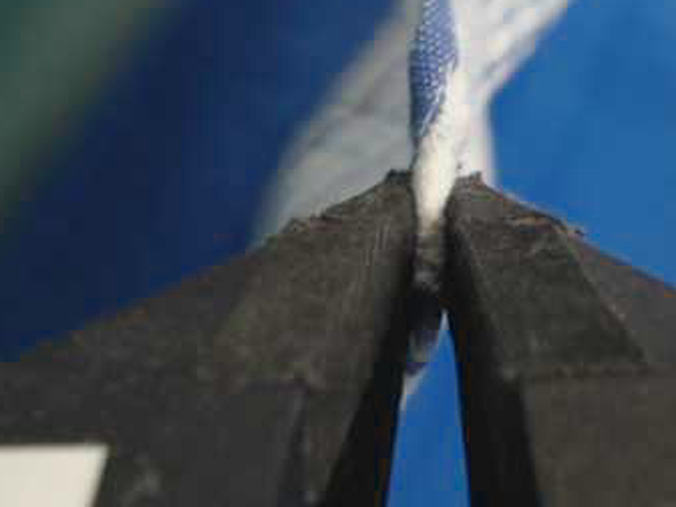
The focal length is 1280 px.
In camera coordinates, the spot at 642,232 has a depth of 0.357m.
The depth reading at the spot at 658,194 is 0.361m.
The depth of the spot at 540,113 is 0.378m.
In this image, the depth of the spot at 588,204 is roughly 0.364m.
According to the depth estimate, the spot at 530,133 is 0.376m from the camera.
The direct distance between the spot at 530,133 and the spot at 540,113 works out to 0.007m.
